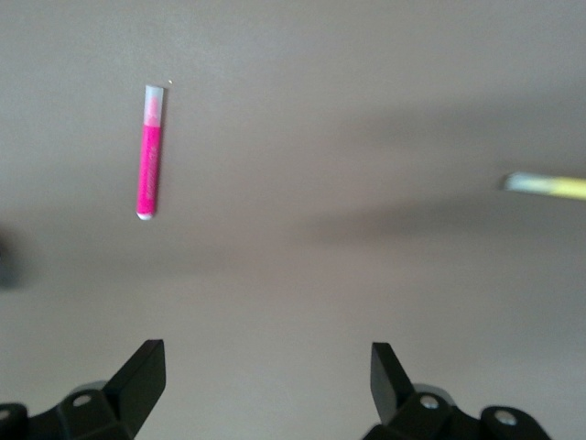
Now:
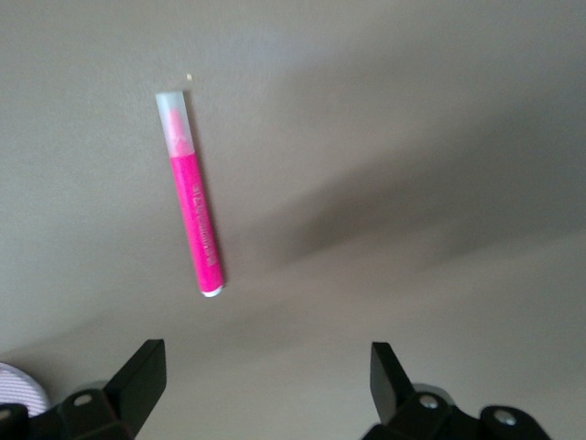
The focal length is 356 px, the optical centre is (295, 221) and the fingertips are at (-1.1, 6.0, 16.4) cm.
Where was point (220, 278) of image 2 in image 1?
[153, 209]
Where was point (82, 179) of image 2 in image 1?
[81, 117]
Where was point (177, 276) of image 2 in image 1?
[124, 199]
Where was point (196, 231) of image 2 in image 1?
[145, 174]
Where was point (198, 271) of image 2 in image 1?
[139, 200]
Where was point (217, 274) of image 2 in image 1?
[151, 206]
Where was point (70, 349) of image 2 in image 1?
[31, 227]
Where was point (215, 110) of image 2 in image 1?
[181, 105]
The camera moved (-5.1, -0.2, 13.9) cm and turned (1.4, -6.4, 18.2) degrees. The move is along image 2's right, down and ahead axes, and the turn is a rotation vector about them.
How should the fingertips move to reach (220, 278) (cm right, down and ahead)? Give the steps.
Same point in image 1: (153, 209)
Lens distortion: small
Without the rotation = (153, 209) rotated by (-1.4, 6.4, -18.2) degrees = (201, 255)
Shift in y = 255 − 278 = -23 px
Pixels from centre = 255 − 221 = 34 px
Depth = (focal length × move down − pixels from centre × move ahead) ÷ shift = (356 × (-0.2) − 34 × 13.9) ÷ (-23) = (-71.2 − 472.6) ÷ (-23) = -543.8 ÷ (-23) = 23.6 cm
Right of the camera = (x − centre x) × depth ÷ focal length = (220 − 295) × 23.6 ÷ 356 = -5.0 cm
Down from the camera = (y − centre y) × depth ÷ focal length = (278 − 221) × 23.6 ÷ 356 = 3.8 cm
Offset = (right, down, depth) − fingertips = (-5.0, 3.8, 23.6) − (-1.1, 6.0, 16.4) = (-3.9, -2.2, 7.2) cm
Between the fingers? no
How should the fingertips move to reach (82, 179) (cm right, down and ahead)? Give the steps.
Same point in image 1: (81, 117)
Lens distortion: small, but the point shifts too little to triangulate reliably
Depth by eye ≈ 23.0 cm
Right of the camera ≈ -13.9 cm
Down from the camera ≈ -2.8 cm
Offset = (right, down, depth) − fingertips = (-13.9, -2.8, 23.0) − (-1.1, 6.0, 16.4) = (-12.8, -8.8, 6.6) cm
Between the fingers? no
